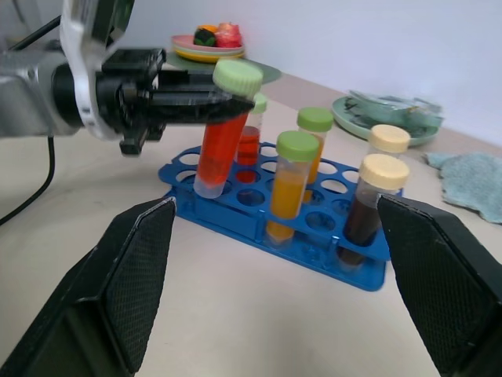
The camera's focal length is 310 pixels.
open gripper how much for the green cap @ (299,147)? Around 3.2 centimeters across.
